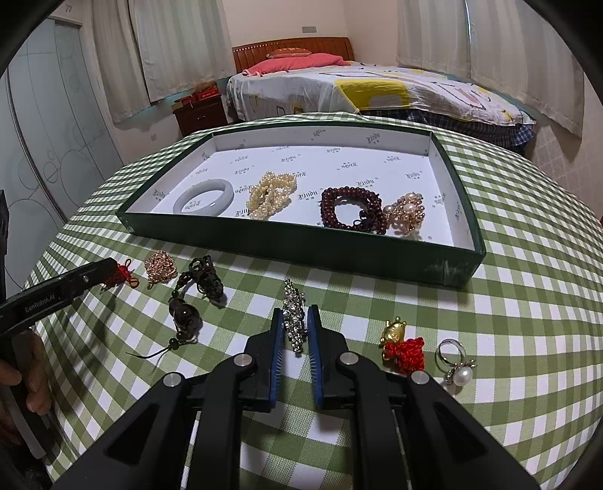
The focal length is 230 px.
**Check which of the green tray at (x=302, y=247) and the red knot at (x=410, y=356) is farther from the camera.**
the green tray

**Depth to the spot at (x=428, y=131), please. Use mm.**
~219 millimetres

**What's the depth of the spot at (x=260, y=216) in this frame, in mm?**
~192 millimetres

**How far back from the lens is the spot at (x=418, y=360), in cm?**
~9.4 centimetres

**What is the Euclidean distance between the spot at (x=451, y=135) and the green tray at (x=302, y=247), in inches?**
~18.5 inches

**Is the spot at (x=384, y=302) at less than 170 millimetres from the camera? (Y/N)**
Y

